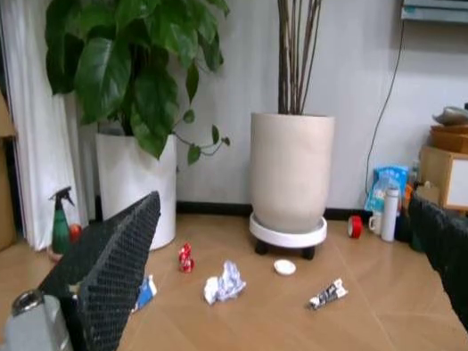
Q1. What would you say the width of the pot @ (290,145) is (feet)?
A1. 1.2 ft

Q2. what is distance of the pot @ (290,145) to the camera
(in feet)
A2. 4.0 ft

